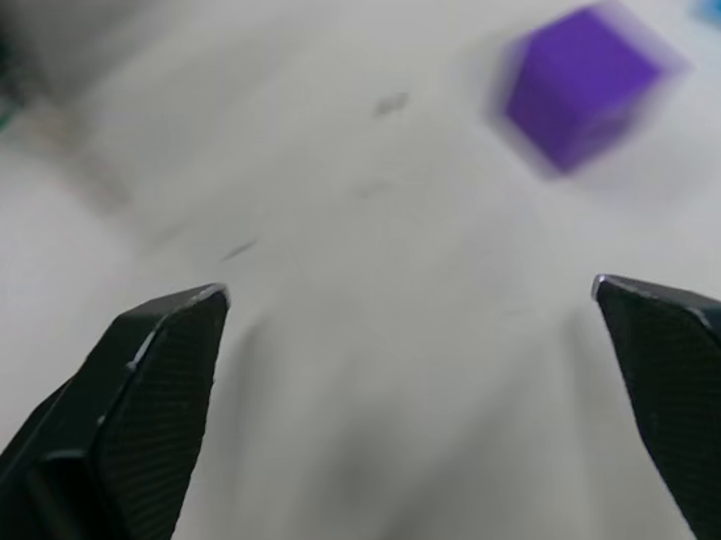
the spot at (306, 436) z-depth:
0.12 m.
the spot at (205, 401) depth from viewpoint:
0.09 m.
spatial distance the spot at (648, 73) to the spot at (205, 401):
0.13 m.
the spot at (348, 344) / the spot at (232, 258) distance:
0.04 m.
distance between the spot at (462, 388) and the spot at (167, 230):
0.09 m.
the spot at (648, 73) observed depth:
0.13 m.
